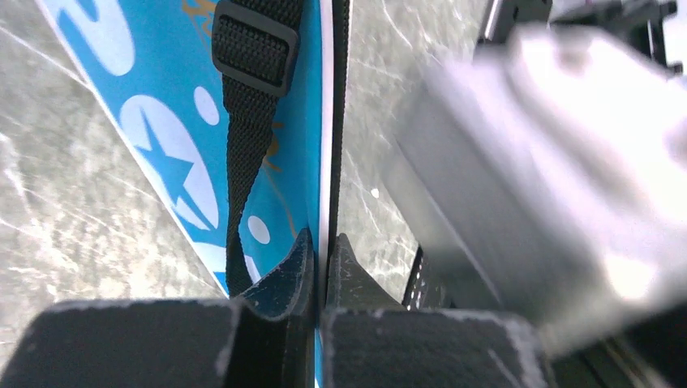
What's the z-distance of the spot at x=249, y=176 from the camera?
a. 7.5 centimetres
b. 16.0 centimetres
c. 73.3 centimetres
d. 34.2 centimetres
b
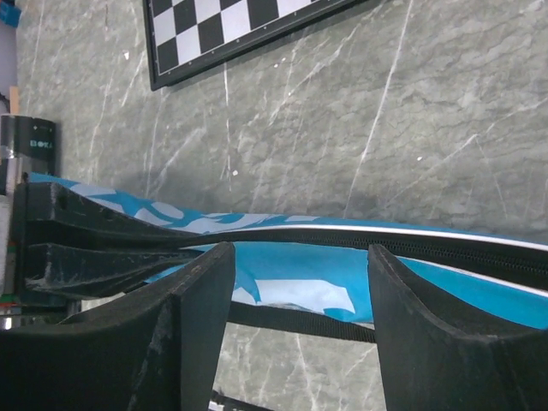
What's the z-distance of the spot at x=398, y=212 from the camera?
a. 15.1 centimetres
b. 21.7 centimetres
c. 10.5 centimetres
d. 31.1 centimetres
d
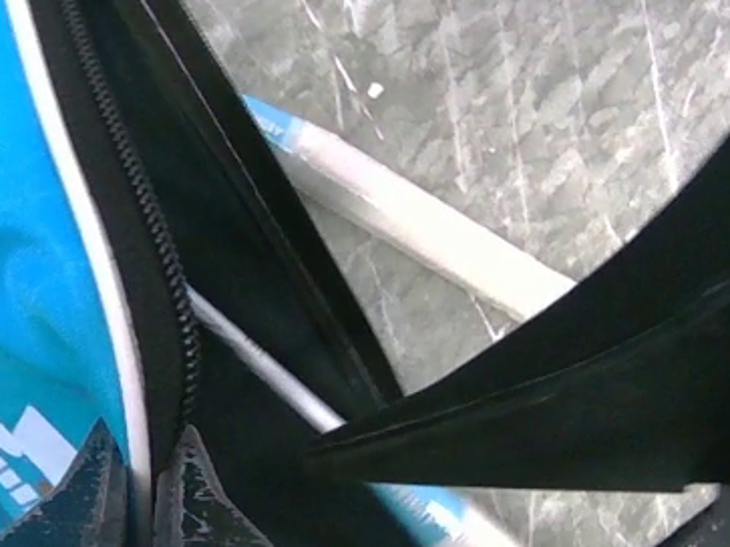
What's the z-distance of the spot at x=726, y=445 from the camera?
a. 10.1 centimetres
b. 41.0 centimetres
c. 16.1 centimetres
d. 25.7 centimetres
c
